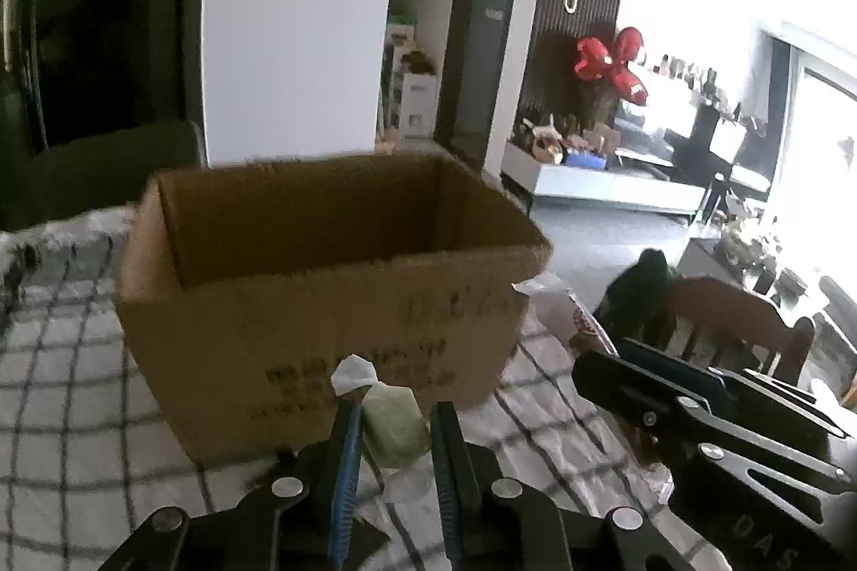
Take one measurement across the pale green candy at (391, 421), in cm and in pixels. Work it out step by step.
Real span ≈ 2.8 cm
Edges: (376, 383), (408, 465)
Span in pixels = √((408 − 376)² + (465 − 383)²) = 88 px
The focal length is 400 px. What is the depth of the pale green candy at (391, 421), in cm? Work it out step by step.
Distance from the camera = focal length × real span ÷ span in pixels = 400 × 2.8 ÷ 88 = 12.7 cm
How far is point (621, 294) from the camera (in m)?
0.432
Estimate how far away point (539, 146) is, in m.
2.002
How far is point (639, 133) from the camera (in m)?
2.391
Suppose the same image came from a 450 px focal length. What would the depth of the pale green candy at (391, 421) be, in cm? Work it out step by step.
Distance from the camera = focal length × real span ÷ span in pixels = 450 × 2.8 ÷ 88 = 14.3 cm
